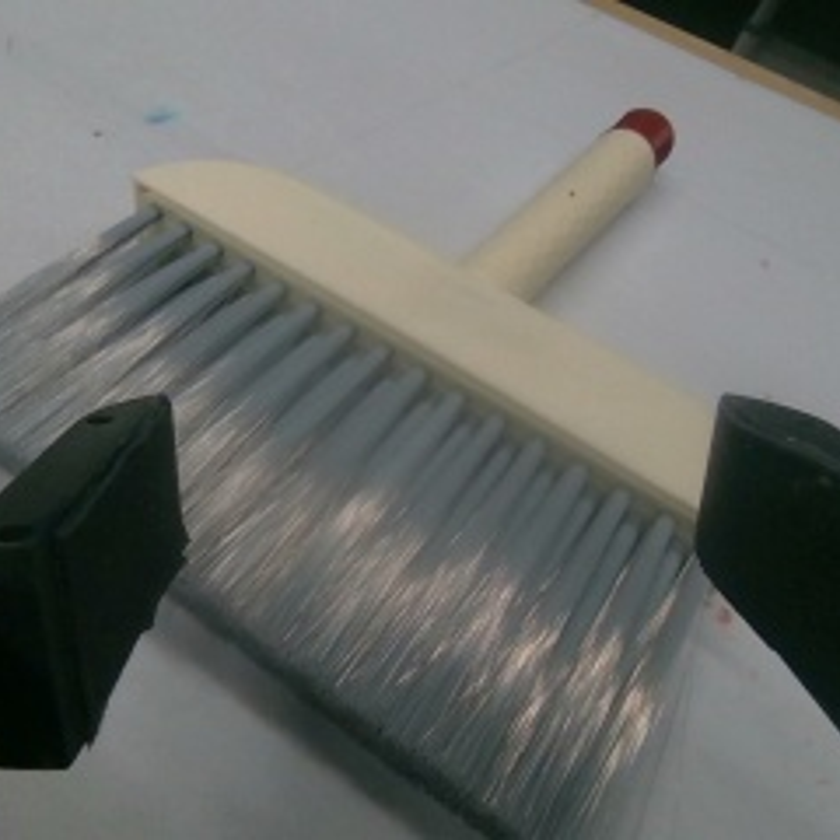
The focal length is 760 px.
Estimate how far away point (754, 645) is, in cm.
15.6
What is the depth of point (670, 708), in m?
0.142
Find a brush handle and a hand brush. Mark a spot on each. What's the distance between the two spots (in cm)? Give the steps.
Brush handle: pixel (575, 204), depth ≈ 23.3 cm
Hand brush: pixel (439, 463), depth ≈ 15.1 cm
Gap across the image ≈ 8.9 cm
Depth gap = 23.3 − 15.1 = 8.2 cm
Distance = √(gap across the image² + depth gap²) = √(8.9² + 8.2²) = 12.1 cm
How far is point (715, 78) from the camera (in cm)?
36.9
